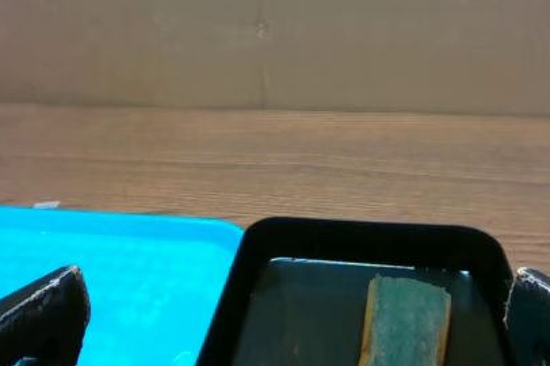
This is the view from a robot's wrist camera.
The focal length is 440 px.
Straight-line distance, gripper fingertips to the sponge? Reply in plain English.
The gap from the gripper tips to the sponge is around 20.8 cm.
